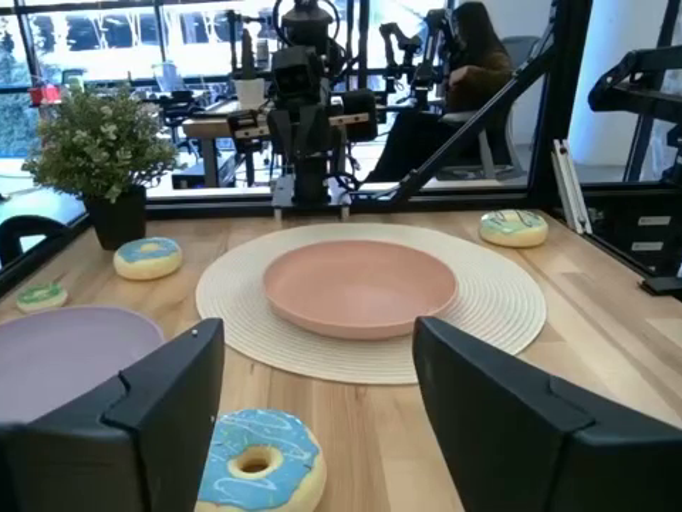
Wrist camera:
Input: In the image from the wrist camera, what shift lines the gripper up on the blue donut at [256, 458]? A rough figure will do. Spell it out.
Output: two centimetres left, fourteen centimetres down
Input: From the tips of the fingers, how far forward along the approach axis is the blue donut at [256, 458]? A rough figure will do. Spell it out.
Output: eleven centimetres
